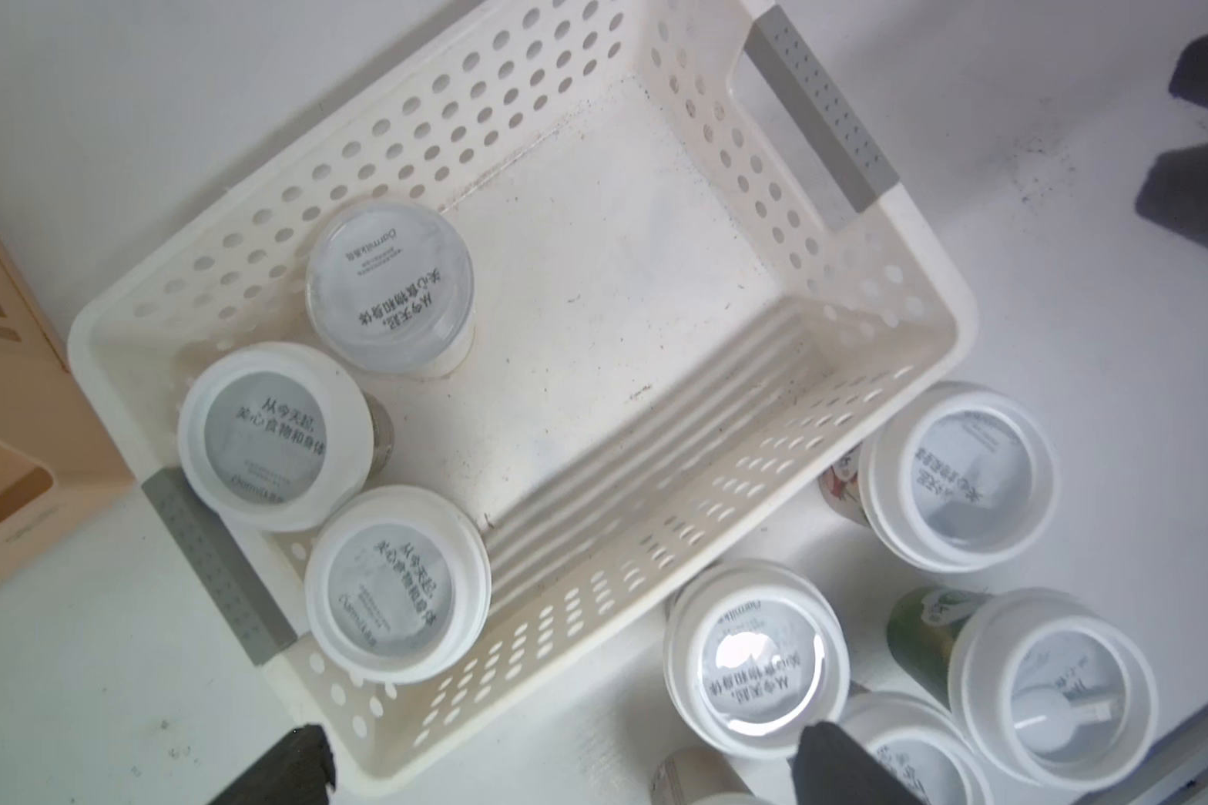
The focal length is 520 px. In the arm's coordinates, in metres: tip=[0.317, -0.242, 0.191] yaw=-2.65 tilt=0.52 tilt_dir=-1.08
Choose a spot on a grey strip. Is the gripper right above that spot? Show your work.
Grey strip: pixel (260, 627)
Going straight down, the gripper lands at: (569, 578)
Error right in the image ≈ -0.115 m
Error up in the image ≈ -0.004 m
Image right, in the arm's axes = (cos(yaw), sin(yaw)) = (cos(-2.65), sin(-2.65)) = (-0.882, -0.472)
Image up, in the arm's axes = (-sin(yaw), cos(yaw)) = (0.472, -0.882)
Move = error right * image right + error up * image up = -0.115 * (-0.882, -0.472) + (-0.004) * (0.472, -0.882) = (0.100, 0.058) m
New position = tip + move = (0.317, -0.242) + (0.100, 0.058) = (0.417, -0.184) m
Distance to move = sqrt(0.100^2 + 0.058^2) = 0.116 m
Lined up (within 0.02 m)? 0.116 >= 0.02, so no
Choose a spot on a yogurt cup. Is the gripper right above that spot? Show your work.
Yogurt cup: pixel (1041, 679)
Going straight down, the gripper lands at: (569, 578)
Error right in the image ≈ 0.190 m
Error up in the image ≈ -0.030 m
Image right, in the arm's axes = (cos(yaw), sin(yaw)) = (cos(-2.65), sin(-2.65)) = (-0.882, -0.472)
Image up, in the arm's axes = (-sin(yaw), cos(yaw)) = (0.472, -0.882)
Move = error right * image right + error up * image up = 0.190 * (-0.882, -0.472) + (-0.030) * (0.472, -0.882) = (-0.182, -0.063) m
New position = tip + move = (0.317, -0.242) + (-0.182, -0.063) = (0.135, -0.305) m
Distance to move = sqrt((-0.182)^2 + (-0.063)^2) = 0.193 m
Lined up (within 0.02 m)? 0.193 >= 0.02, so no
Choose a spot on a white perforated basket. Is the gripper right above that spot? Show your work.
White perforated basket: pixel (702, 338)
Going straight down, the gripper lands at: (569, 578)
Error right in the image ≈ 0.072 m
Error up in the image ≈ 0.117 m
Image right, in the arm's axes = (cos(yaw), sin(yaw)) = (cos(-2.65), sin(-2.65)) = (-0.882, -0.472)
Image up, in the arm's axes = (-sin(yaw), cos(yaw)) = (0.472, -0.882)
Move = error right * image right + error up * image up = 0.072 * (-0.882, -0.472) + 0.117 * (0.472, -0.882) = (-0.008, -0.137) m
New position = tip + move = (0.317, -0.242) + (-0.008, -0.137) = (0.309, -0.379) m
Distance to move = sqrt((-0.008)^2 + (-0.137)^2) = 0.137 m
Lined up (within 0.02 m)? 0.137 >= 0.02, so no
